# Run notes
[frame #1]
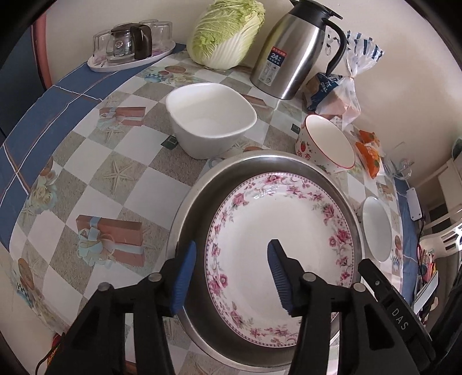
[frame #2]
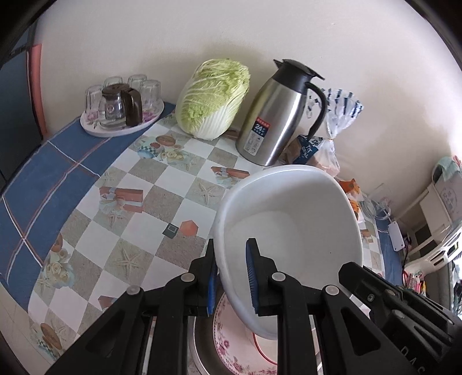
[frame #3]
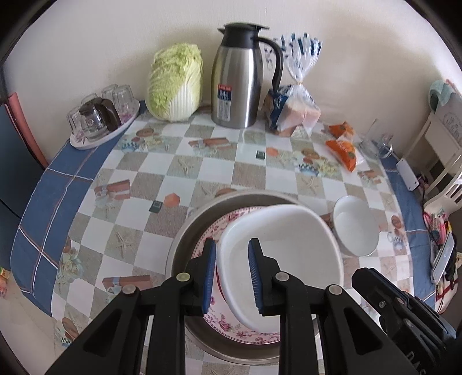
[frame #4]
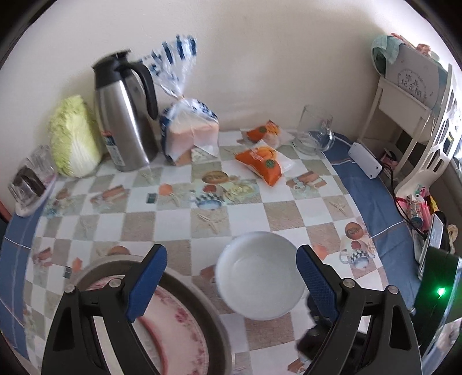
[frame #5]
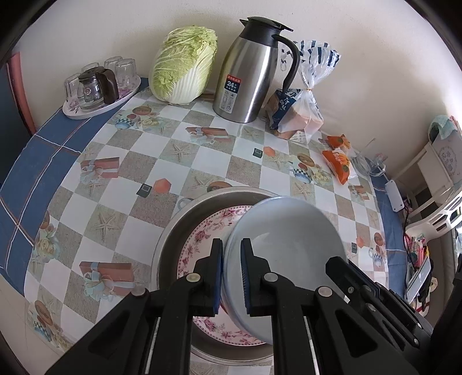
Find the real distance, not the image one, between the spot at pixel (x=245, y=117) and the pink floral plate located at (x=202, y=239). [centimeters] Around 33 cm.
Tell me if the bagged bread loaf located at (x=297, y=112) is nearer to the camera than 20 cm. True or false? False.
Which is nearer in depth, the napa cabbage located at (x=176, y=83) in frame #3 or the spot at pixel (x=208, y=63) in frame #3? The napa cabbage located at (x=176, y=83) in frame #3.
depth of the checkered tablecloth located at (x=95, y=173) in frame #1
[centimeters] Around 18 cm.
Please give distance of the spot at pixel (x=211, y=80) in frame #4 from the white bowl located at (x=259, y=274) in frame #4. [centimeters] Around 43 cm.
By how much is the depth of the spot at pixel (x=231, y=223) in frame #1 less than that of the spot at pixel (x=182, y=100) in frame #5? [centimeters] 21 cm.
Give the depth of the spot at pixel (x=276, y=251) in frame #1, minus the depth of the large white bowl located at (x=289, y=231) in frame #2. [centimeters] -5 cm.
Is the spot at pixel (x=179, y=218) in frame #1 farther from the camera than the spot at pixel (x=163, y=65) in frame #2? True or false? False.
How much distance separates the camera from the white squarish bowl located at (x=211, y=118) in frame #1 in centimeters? Around 26 cm.
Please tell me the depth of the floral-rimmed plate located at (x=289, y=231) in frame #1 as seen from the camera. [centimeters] Around 19 cm.
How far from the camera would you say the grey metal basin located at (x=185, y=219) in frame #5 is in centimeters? Around 20 cm.
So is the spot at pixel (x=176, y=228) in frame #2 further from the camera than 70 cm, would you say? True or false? False.
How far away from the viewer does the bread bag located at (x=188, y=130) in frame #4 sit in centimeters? Around 31 cm.
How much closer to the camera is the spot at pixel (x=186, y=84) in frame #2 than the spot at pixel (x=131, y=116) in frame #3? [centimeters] 10 cm.
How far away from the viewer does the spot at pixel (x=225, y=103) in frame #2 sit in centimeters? Around 34 cm.
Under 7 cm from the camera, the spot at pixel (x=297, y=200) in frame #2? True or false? False.
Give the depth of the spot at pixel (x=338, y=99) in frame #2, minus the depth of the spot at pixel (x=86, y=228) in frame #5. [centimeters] 9 cm.
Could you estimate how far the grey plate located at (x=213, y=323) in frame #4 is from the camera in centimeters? Around 15 cm.
